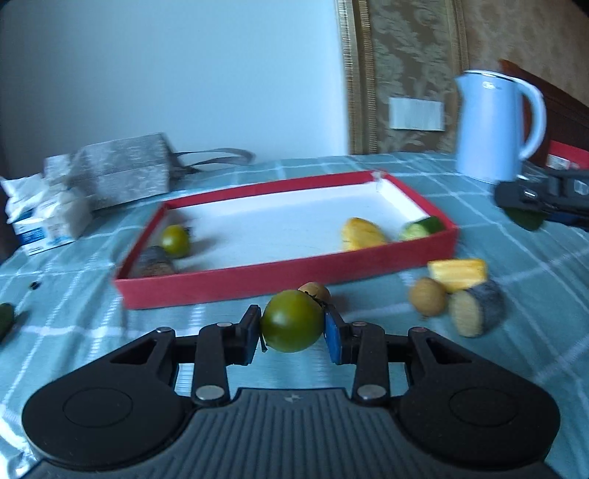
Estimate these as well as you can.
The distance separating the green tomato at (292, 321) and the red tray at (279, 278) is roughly 3.5 inches.
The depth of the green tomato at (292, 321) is 4.9 inches.
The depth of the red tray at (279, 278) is 8.3 inches.
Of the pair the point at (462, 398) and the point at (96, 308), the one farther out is the point at (96, 308).
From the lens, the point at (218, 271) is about 7.9 inches away.
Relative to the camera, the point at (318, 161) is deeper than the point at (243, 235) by 11.1 inches.
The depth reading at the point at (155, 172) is 17.9 inches.
